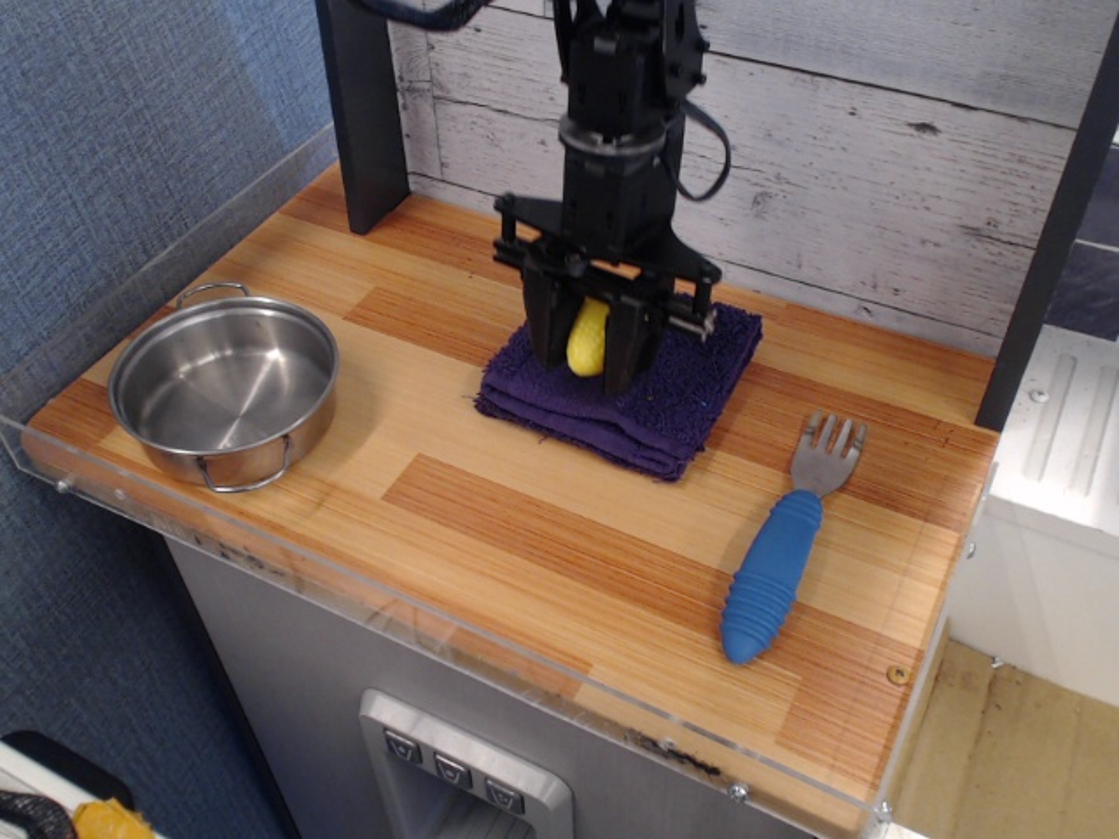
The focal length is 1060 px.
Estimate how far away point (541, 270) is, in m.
0.434
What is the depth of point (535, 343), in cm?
45.9
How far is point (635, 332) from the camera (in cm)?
42.2
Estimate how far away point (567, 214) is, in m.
0.416
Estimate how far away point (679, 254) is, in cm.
41.4
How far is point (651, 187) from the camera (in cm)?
41.2
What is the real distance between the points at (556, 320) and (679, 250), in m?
0.066
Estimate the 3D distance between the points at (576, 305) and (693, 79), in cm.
11.2
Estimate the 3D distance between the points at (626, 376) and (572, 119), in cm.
10.7
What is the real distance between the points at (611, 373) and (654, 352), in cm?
2.4
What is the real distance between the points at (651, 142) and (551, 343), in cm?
10.6
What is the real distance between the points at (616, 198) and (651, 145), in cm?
2.4
